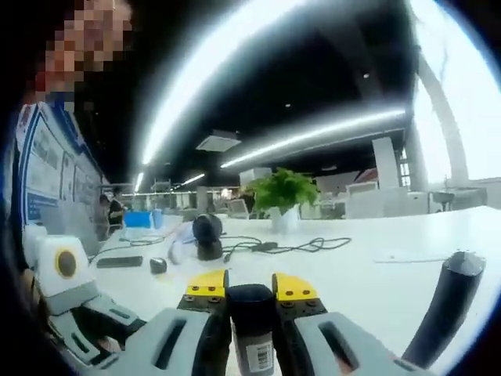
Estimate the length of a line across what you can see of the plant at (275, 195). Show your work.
True span ≈ 30.0 cm
Endpoints: (255, 206), (310, 178)
Apparent span = √((310 - 255)² + (206 - 178)²) = 62 px
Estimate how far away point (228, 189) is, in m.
5.096
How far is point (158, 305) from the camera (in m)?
0.201
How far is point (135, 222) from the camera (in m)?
1.047
